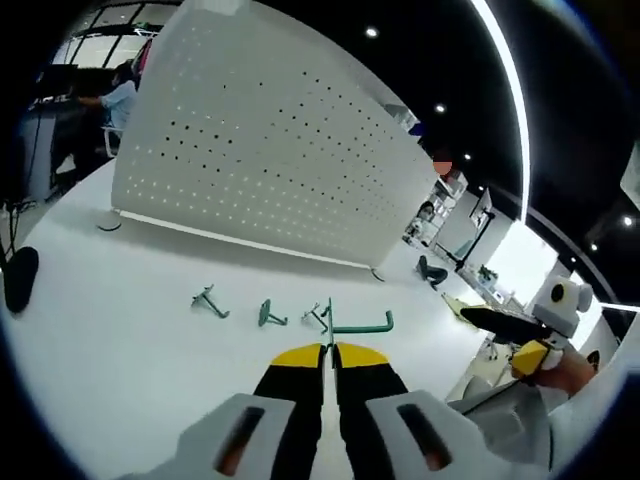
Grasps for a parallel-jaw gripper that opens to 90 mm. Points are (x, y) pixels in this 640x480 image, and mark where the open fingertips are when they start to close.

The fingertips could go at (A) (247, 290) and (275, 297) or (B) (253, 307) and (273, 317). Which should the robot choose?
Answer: B

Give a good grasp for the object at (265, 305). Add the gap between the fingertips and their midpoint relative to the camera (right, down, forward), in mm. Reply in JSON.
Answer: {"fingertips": [[252, 312], [273, 318]], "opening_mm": 30, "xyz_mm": [-86, 97, 271]}

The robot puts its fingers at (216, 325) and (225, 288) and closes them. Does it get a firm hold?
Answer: No

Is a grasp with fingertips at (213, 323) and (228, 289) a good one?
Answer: No

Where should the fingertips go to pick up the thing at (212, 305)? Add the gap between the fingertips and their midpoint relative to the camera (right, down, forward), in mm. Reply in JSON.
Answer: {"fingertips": [[187, 292], [228, 311]], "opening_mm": 62, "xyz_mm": [-151, 74, 235]}

